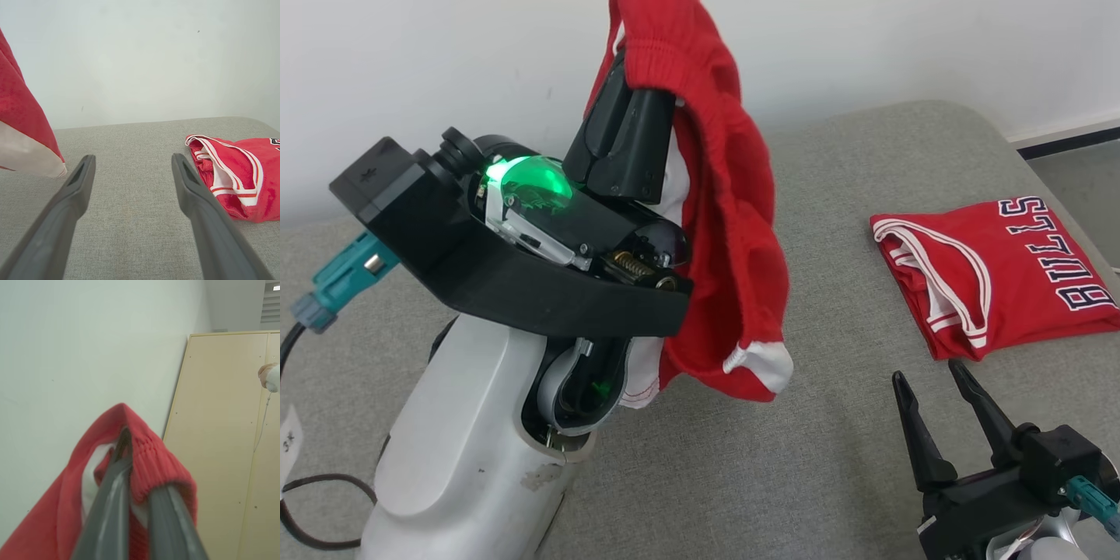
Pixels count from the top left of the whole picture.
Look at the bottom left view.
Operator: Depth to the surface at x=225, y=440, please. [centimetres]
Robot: Around 92.4 centimetres.
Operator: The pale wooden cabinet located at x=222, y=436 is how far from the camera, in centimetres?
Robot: Around 93.6 centimetres.
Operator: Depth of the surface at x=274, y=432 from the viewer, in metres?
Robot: Around 0.867 metres.
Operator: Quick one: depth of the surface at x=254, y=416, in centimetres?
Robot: Around 92.2 centimetres.
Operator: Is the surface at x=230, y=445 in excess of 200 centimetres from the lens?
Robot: No.
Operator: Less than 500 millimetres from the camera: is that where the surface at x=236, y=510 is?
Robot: No.
